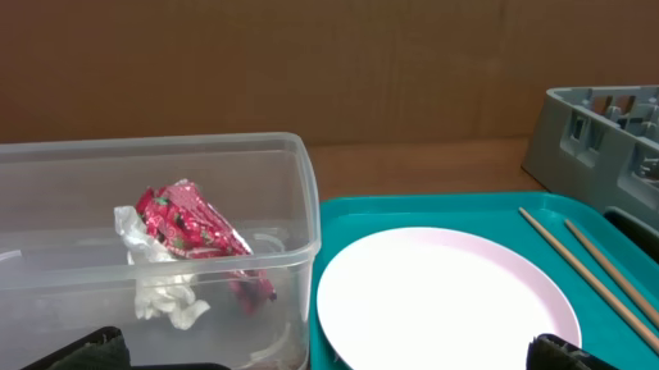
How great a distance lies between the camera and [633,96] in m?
0.544

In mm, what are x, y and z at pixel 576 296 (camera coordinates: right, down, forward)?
(203, 92, 335)

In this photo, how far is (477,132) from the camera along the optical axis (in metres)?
0.646

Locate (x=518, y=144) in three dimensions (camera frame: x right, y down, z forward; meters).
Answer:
(0.287, -0.062, 0.633)

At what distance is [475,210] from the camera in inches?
17.80

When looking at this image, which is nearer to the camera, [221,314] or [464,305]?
[221,314]

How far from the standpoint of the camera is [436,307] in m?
0.318

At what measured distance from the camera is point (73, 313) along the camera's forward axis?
0.225 m

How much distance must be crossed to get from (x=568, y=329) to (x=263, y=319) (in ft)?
0.685

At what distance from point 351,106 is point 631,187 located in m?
0.351

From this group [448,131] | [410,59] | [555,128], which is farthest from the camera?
[448,131]

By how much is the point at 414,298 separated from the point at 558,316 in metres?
0.103

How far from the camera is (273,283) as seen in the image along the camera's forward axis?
0.752 ft

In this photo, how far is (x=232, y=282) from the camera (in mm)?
224

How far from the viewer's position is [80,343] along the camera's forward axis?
79 millimetres

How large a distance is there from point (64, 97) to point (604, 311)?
66.1 cm

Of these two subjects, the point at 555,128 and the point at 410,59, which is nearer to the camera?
the point at 555,128

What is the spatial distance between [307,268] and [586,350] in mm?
217

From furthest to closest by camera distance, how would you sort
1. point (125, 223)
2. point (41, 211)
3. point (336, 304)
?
1. point (41, 211)
2. point (336, 304)
3. point (125, 223)

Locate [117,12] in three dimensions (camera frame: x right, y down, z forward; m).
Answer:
(-0.262, -0.213, 0.520)

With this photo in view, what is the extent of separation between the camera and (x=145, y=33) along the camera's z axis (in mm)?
534

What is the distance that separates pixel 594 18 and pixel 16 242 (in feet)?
2.449

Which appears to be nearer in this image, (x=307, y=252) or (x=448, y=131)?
(x=307, y=252)
